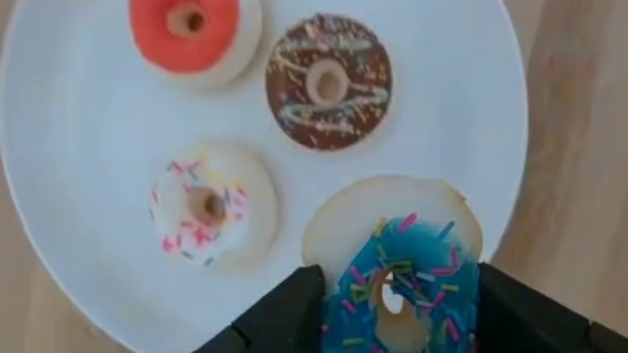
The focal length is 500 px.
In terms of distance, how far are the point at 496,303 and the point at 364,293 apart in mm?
25

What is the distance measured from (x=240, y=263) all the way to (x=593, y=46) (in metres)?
0.16

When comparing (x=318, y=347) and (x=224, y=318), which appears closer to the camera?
(x=318, y=347)

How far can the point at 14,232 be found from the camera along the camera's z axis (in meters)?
0.23

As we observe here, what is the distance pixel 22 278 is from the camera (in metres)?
0.23

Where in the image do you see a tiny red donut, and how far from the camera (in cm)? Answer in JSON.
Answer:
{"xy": [188, 13], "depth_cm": 18.5}

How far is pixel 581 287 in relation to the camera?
19.1cm

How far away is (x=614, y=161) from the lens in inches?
7.21

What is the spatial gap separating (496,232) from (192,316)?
0.408 feet

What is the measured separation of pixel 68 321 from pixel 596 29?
252 millimetres

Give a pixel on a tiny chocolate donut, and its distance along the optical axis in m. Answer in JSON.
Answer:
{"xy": [329, 82], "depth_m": 0.181}

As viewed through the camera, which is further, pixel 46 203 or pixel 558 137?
pixel 46 203

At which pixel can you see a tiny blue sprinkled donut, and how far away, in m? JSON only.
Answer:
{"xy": [403, 315], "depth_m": 0.096}

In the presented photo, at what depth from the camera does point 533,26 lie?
0.598 feet

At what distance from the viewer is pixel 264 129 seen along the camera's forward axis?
7.74 inches

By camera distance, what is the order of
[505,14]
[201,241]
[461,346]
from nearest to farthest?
[461,346], [505,14], [201,241]

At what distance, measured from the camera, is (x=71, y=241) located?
210mm

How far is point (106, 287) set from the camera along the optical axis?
0.21 metres

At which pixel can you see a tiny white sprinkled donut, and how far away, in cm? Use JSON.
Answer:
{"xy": [204, 203], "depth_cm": 19.4}

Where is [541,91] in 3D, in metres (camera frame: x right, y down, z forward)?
(0.087, -0.032, 0.185)

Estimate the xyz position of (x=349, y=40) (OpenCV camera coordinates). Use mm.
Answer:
(13, -48, 176)

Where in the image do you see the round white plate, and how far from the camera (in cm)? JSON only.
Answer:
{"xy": [77, 108], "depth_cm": 20.8}
